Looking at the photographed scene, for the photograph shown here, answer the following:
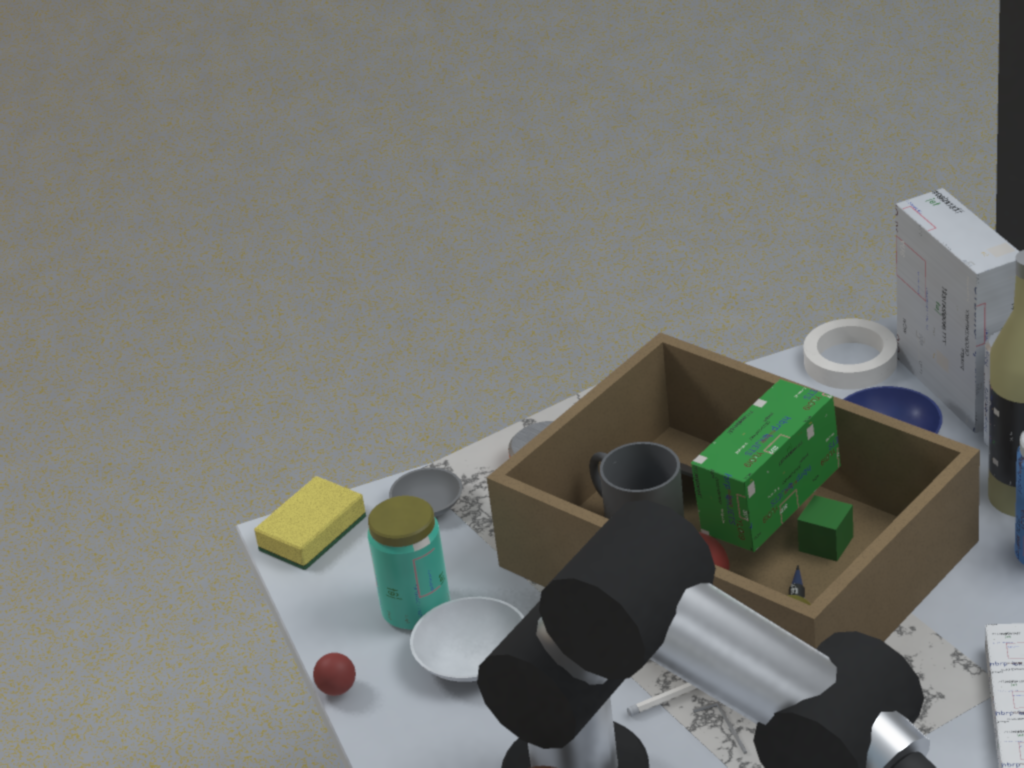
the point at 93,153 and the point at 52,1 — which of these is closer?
the point at 93,153

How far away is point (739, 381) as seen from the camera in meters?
2.567

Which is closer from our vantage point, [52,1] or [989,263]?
[989,263]

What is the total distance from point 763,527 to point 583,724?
15.00 inches

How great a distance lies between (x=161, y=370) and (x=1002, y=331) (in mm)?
1927

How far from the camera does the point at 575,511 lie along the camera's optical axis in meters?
2.395

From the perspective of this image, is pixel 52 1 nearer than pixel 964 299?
No

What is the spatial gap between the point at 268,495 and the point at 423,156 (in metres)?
1.008

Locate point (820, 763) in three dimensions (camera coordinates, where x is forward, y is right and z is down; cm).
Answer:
(204.0, 26.3, 32.3)

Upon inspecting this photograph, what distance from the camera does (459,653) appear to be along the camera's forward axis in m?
2.417

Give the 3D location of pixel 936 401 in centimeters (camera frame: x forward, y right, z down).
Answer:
(267.6, 47.5, 2.0)

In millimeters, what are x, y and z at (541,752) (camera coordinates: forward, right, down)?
(2178, 27, 335)

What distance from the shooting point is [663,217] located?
422.4 centimetres

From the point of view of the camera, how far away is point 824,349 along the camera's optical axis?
9.103 ft

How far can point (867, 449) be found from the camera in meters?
2.493

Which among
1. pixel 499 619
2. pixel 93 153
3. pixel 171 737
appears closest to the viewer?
pixel 499 619

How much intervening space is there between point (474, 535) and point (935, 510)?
50.4 cm

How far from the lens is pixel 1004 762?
7.151 ft

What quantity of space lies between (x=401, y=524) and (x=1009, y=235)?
0.855 m

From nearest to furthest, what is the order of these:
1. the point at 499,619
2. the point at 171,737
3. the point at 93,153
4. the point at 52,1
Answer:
the point at 499,619 → the point at 171,737 → the point at 93,153 → the point at 52,1

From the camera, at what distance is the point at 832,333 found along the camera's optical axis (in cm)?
277.0

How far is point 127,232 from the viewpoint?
4373mm

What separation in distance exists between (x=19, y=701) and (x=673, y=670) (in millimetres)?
1587
